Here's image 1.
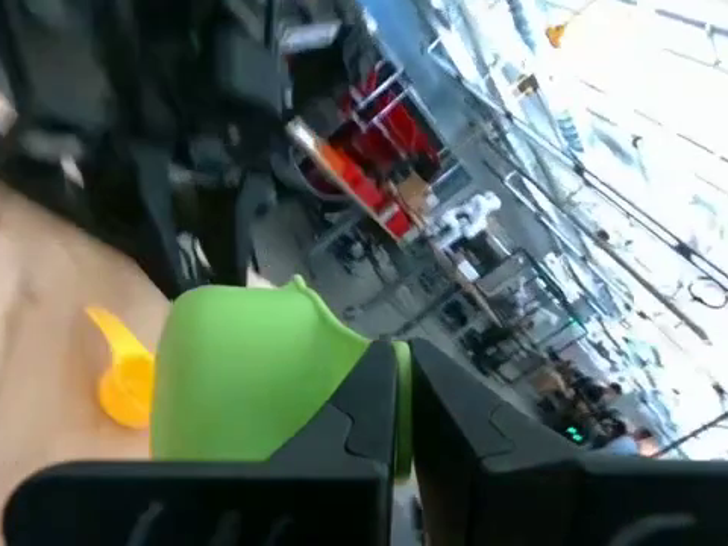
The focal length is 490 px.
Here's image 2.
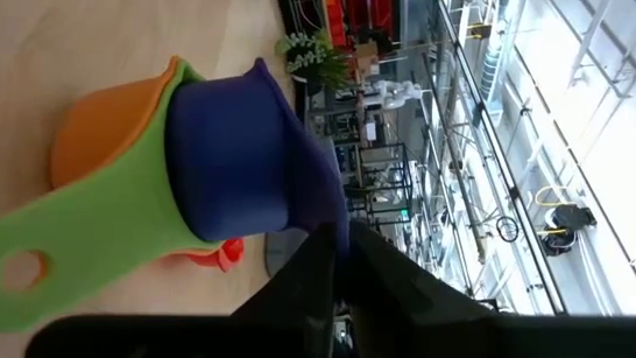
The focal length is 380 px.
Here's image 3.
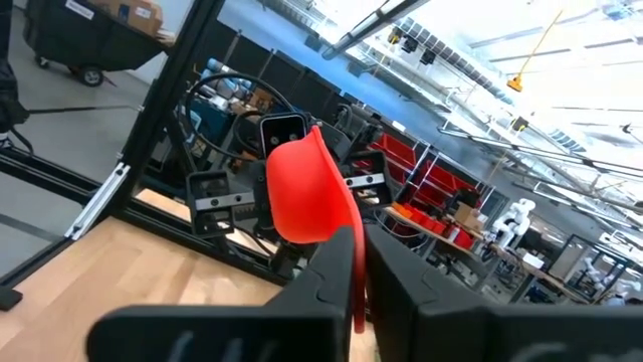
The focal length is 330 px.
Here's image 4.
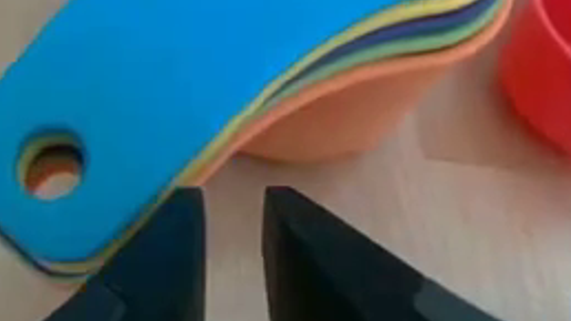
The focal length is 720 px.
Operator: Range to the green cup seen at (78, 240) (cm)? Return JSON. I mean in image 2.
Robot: {"value_cm": 10.5}
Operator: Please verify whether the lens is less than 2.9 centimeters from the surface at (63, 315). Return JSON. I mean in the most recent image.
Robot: {"value": false}
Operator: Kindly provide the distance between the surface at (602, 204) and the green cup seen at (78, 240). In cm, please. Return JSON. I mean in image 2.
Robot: {"value_cm": 425.0}
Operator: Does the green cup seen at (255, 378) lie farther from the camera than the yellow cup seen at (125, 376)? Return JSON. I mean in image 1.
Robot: {"value": false}
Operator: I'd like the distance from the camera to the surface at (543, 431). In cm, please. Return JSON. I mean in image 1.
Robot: {"value_cm": 6.6}
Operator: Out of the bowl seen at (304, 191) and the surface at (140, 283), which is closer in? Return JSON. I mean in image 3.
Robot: {"value": "bowl seen at (304, 191)"}
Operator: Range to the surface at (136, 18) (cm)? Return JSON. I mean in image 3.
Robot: {"value_cm": 398.8}
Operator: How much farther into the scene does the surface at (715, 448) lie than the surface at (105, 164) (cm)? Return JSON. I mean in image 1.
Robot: {"value_cm": 324.6}
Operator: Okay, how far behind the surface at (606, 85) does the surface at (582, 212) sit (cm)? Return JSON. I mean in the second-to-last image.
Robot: {"value_cm": 143.0}
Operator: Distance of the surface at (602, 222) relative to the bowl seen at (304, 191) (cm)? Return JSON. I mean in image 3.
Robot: {"value_cm": 605.5}
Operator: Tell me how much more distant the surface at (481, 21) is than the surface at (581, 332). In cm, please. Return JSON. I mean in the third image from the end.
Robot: {"value_cm": 436.5}
